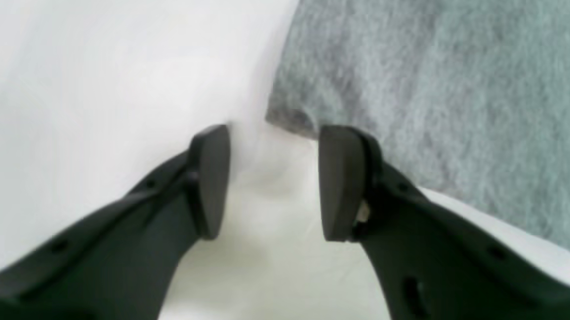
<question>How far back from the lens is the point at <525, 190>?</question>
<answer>14.0 centimetres</answer>
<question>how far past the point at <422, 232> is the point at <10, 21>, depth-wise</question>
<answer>4.6 centimetres</answer>
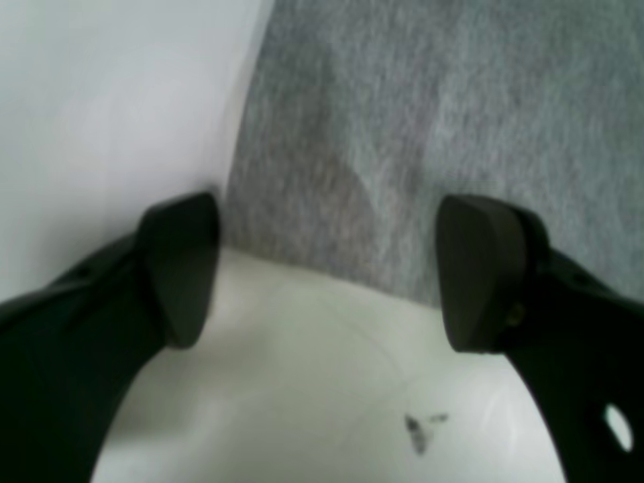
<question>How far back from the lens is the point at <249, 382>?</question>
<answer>12.0 centimetres</answer>
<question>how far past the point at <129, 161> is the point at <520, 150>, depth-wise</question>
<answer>3.8 centimetres</answer>
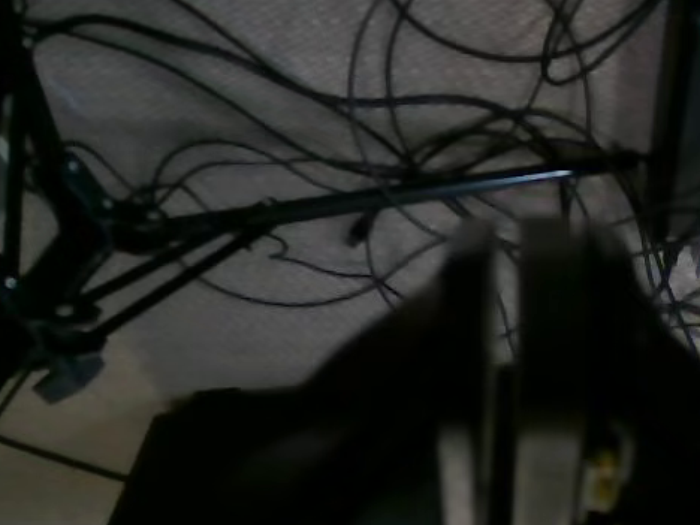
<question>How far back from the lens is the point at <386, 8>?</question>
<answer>69.0 centimetres</answer>
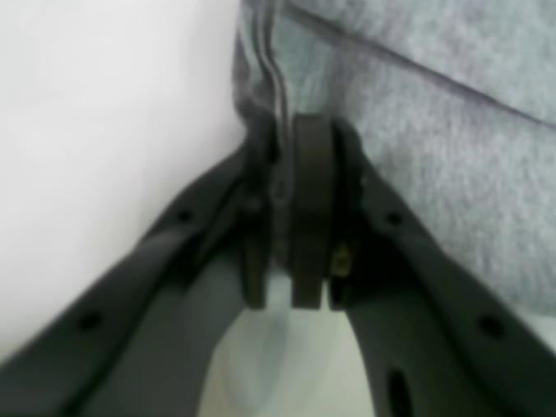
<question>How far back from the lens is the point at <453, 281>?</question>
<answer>7.2 centimetres</answer>
